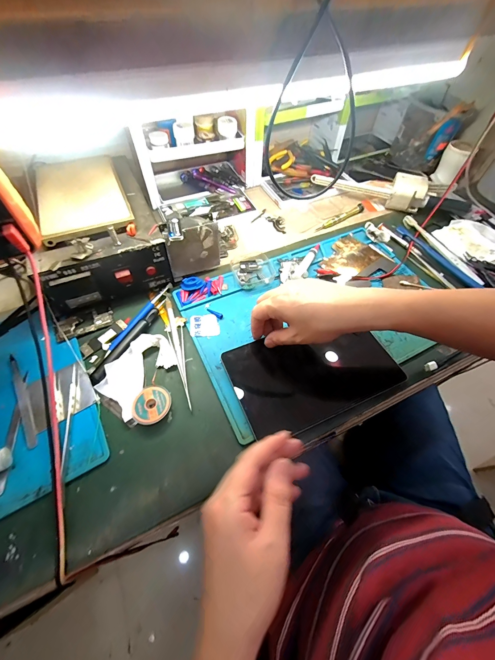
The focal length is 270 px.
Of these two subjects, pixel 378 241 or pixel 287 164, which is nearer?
pixel 378 241

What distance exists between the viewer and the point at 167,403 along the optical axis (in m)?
0.32

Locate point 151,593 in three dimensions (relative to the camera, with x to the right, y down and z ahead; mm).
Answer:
(-273, 747, 772)

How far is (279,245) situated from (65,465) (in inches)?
17.05

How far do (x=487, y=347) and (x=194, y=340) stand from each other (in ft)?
1.07

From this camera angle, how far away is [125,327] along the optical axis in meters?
0.38

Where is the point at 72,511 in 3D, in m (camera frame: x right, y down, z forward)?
(-0.170, 0.176, 0.265)

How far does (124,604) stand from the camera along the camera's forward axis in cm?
74.7

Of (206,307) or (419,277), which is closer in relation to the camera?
(206,307)

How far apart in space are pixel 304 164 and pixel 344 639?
751 mm

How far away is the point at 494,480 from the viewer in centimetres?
92.4

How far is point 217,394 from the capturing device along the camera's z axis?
332 mm

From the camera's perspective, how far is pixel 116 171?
41.7 centimetres

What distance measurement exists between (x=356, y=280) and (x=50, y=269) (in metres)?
0.42

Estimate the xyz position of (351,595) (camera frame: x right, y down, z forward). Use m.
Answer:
(0.114, 0.291, 0.299)

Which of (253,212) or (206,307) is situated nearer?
(206,307)

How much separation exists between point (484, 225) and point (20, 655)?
4.748 ft

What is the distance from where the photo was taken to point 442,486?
0.47 meters

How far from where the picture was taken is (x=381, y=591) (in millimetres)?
292

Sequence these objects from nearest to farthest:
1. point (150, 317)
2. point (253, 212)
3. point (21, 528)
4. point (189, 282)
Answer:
point (21, 528)
point (150, 317)
point (189, 282)
point (253, 212)

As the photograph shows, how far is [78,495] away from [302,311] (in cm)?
29.1

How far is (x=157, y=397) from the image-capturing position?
31.9 cm

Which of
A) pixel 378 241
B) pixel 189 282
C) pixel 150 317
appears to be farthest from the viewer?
pixel 378 241
